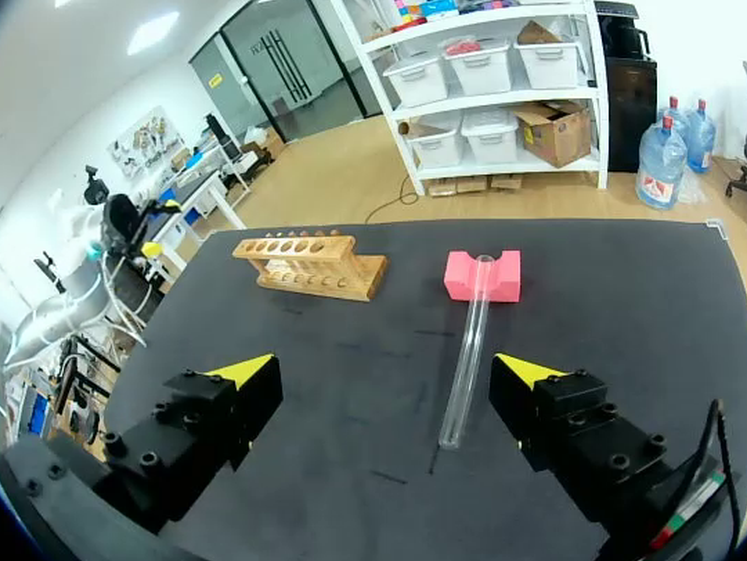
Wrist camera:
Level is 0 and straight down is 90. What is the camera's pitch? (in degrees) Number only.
44

